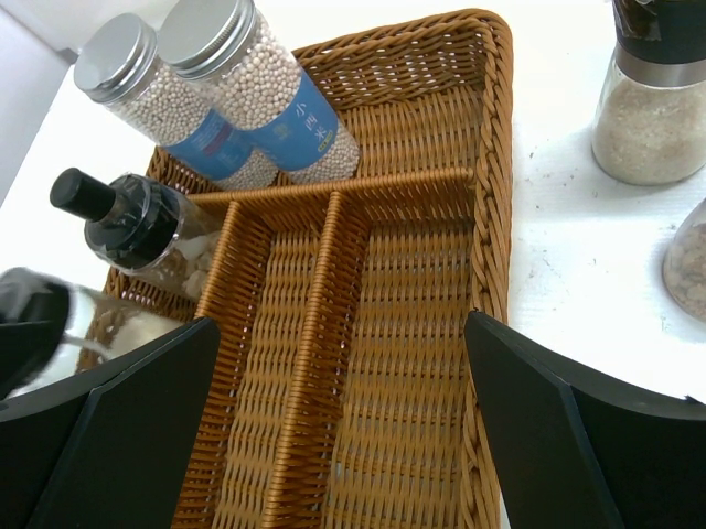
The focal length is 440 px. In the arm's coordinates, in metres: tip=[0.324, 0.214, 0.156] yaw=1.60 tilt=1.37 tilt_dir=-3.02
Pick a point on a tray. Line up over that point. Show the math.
Tray: pixel (485, 220)
Going straight down, the gripper lands at: (440, 390)
Error right in the image ≈ 0.046 m
Error up in the image ≈ 0.071 m
Image right, in the arm's axes = (cos(yaw), sin(yaw)) = (cos(1.60), sin(1.60)) = (-0.029, 1.000)
Image up, in the arm's axes = (-sin(yaw), cos(yaw)) = (-1.000, -0.029)
Move = error right * image right + error up * image up = 0.046 * (-0.029, 1.000) + 0.071 * (-1.000, -0.029) = (-0.072, 0.044) m
Target = tip + move = (0.324, 0.214) + (-0.072, 0.044) = (0.252, 0.258) m
Distance to move = sqrt((-0.072)^2 + 0.044^2) = 0.084 m
Already lined up (within 0.02 m)? 0.084 >= 0.02, so no
